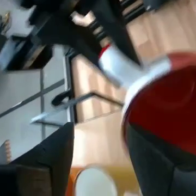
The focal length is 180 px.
Prompt: How far to go forward till I'm level with the mug at pixel 194,109?
Response: The mug at pixel 194,109: 0.019 metres.

Prompt: Which way should you move, and how far in each direction, so you point directly at the mug at pixel 194,109?
Response: The move is 0.067 metres right and 0.006 metres up.

